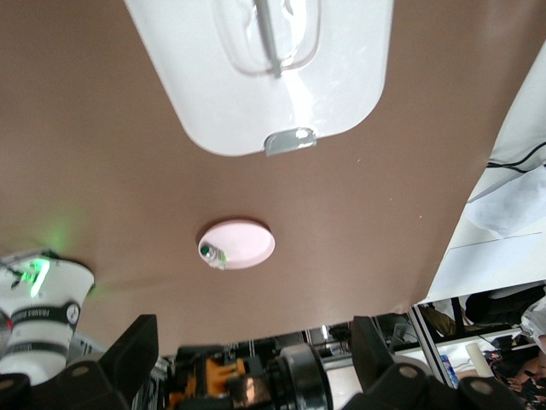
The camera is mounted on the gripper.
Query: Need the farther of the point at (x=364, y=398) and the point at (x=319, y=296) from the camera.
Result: point at (x=319, y=296)
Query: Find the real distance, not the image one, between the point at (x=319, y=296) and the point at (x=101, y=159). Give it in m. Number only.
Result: 0.799
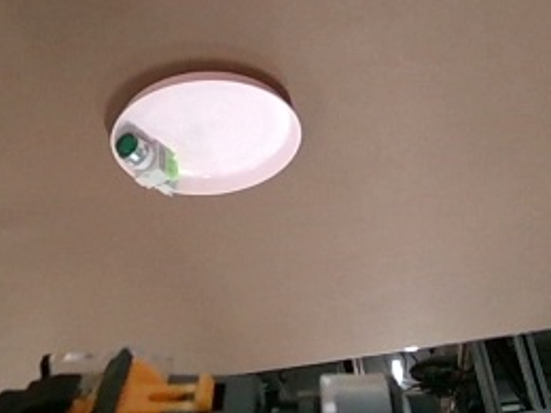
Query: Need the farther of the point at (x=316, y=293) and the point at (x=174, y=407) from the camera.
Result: point at (x=316, y=293)
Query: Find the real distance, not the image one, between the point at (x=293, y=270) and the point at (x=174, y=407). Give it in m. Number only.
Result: 0.945
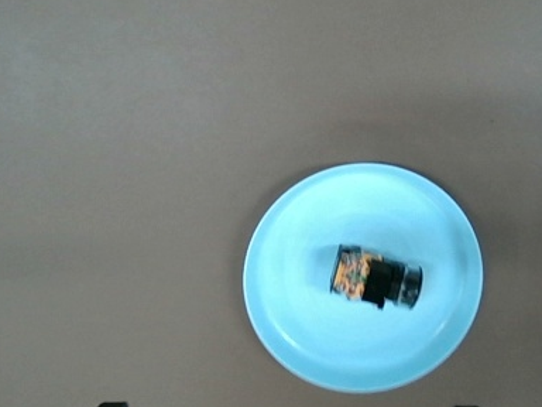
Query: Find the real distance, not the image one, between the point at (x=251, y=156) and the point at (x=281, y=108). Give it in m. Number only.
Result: 0.043
